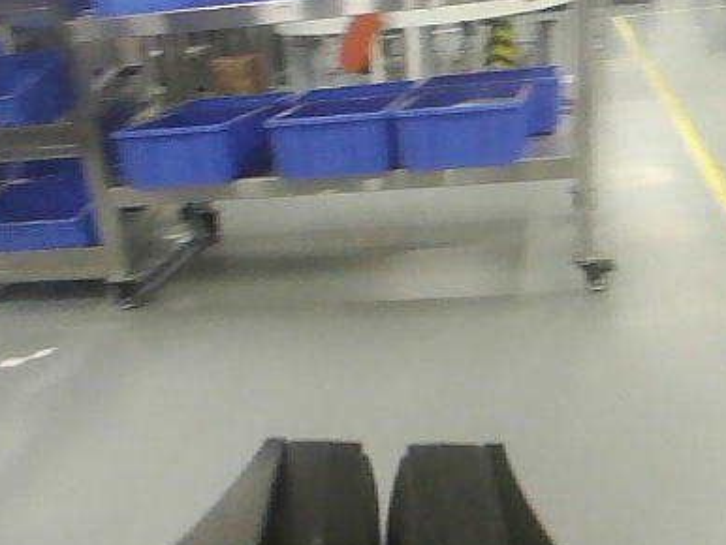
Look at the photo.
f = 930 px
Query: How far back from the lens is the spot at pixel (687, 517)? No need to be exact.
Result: 1.61 metres
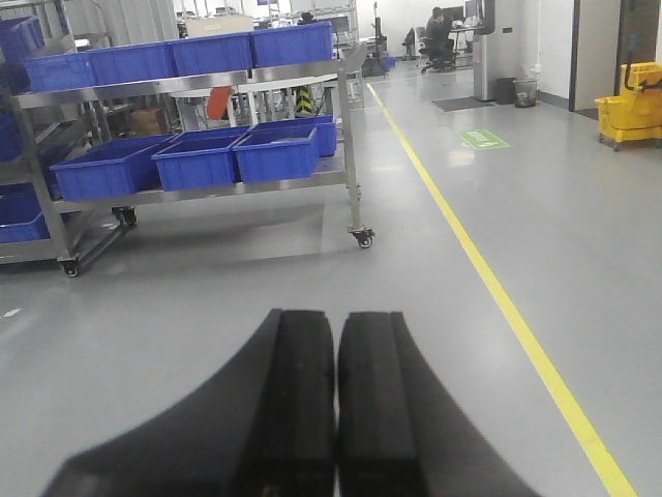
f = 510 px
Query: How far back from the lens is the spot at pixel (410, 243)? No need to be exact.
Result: 2.40 metres
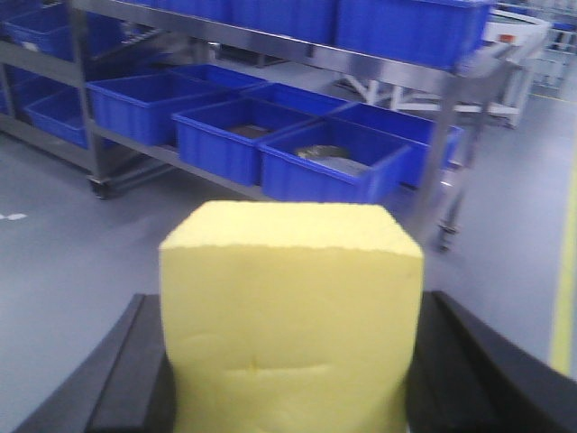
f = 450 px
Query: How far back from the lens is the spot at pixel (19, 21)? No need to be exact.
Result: 2.00 metres
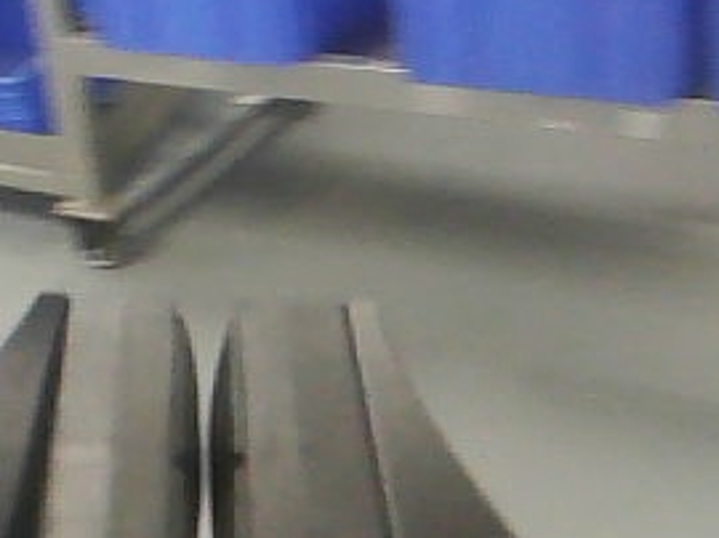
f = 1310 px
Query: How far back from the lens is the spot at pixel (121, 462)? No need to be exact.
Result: 0.09 metres
